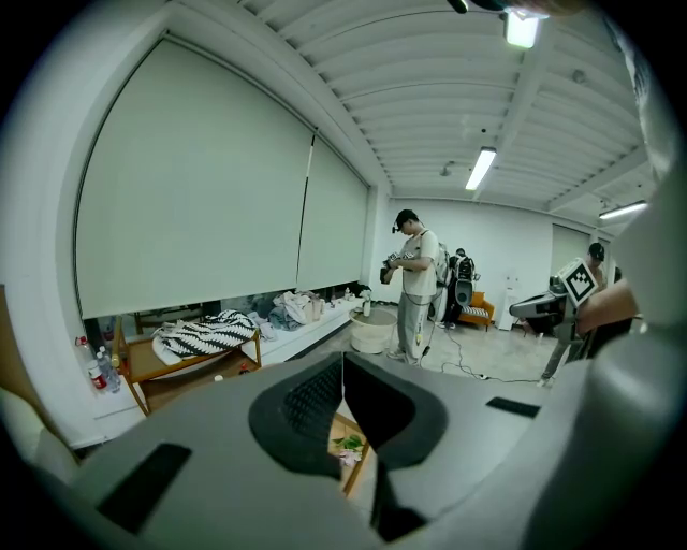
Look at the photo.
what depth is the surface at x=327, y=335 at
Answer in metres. 2.106 m
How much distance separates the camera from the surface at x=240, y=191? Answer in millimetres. 1019 mm
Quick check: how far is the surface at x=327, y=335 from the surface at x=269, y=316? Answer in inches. 34.5 in
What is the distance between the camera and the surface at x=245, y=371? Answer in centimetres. 62.4 cm
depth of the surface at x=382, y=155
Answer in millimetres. 2323 mm
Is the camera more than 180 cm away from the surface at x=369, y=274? Yes
